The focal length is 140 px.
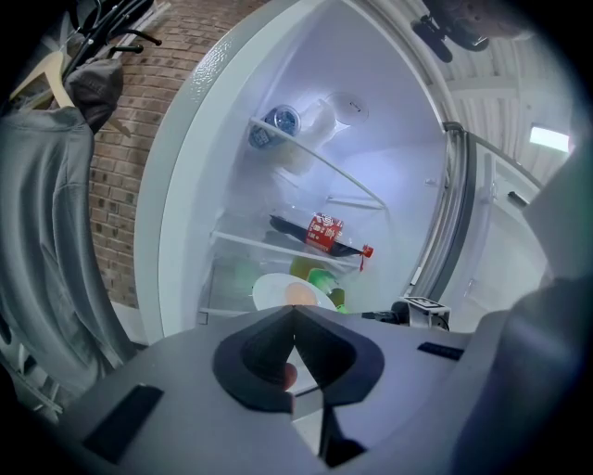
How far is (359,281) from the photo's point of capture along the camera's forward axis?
1.282ft

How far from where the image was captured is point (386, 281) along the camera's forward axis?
32.2 cm

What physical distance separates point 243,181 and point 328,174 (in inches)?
14.38

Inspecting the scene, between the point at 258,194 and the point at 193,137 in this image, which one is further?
the point at 258,194

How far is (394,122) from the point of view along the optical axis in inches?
10.58

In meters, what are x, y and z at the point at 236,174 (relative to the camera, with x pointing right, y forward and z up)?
(-0.200, 0.435, 0.213)

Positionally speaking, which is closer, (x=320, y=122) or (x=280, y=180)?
(x=320, y=122)

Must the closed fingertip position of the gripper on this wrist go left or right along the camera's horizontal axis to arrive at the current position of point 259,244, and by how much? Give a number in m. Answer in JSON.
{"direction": "left", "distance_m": 0.073}

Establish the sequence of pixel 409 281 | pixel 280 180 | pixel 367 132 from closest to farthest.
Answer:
pixel 409 281, pixel 367 132, pixel 280 180

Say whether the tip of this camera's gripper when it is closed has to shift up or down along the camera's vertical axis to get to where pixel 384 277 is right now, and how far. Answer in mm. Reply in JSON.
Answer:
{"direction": "down", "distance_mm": 56}

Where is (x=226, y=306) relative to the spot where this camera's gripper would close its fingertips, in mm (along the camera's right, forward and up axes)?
(-165, 173, -106)

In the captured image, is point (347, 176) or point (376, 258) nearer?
point (347, 176)

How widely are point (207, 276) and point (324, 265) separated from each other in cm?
40.2

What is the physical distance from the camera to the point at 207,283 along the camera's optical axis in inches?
12.59

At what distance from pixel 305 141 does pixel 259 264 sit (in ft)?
1.491

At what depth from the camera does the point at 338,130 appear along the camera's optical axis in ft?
1.325

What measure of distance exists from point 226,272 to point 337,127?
0.594 metres

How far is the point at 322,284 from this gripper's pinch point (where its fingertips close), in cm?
29.1

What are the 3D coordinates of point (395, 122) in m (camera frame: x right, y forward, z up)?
(0.271, 0.267, 0.310)

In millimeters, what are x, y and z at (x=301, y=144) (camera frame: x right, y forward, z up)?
(11, 224, 167)

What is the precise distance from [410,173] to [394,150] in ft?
0.378

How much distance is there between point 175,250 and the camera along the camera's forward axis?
77 millimetres

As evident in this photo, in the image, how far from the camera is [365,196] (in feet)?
1.440

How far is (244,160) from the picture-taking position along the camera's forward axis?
0.430 m

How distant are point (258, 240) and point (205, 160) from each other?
0.479 meters

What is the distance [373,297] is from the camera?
340 millimetres

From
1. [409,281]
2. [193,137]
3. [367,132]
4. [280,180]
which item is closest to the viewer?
[193,137]
